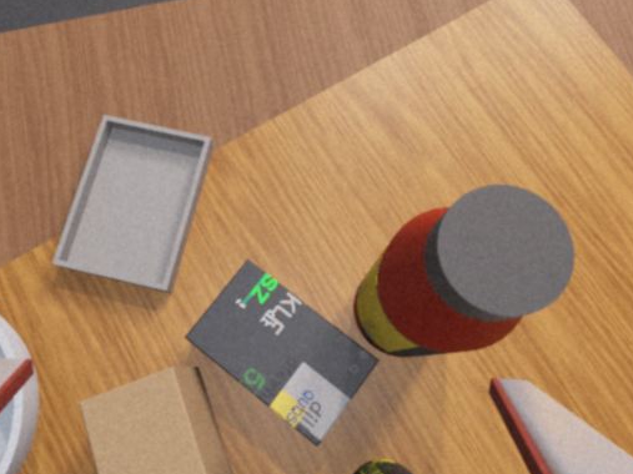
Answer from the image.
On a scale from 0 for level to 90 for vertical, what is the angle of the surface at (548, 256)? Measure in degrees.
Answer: 0 degrees
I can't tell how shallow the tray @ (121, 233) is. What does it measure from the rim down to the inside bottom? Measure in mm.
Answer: 8mm
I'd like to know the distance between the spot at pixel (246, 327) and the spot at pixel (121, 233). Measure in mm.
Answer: 77mm
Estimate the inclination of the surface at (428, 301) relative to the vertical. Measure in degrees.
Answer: 18 degrees
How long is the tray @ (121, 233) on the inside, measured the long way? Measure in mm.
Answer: 69mm
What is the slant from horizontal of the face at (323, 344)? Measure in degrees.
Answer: 0 degrees
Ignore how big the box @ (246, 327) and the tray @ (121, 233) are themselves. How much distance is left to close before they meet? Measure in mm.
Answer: 21mm
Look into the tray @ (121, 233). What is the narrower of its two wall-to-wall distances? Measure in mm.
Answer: 48mm
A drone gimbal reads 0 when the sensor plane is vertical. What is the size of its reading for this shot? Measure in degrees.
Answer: 76 degrees
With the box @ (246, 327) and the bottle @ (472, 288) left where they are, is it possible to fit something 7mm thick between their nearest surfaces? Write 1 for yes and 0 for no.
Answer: 0
